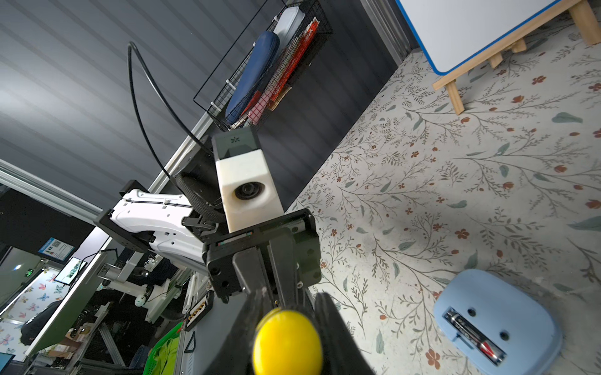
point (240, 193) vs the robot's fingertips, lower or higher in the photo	higher
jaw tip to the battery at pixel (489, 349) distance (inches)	11
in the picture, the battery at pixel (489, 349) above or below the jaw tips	below
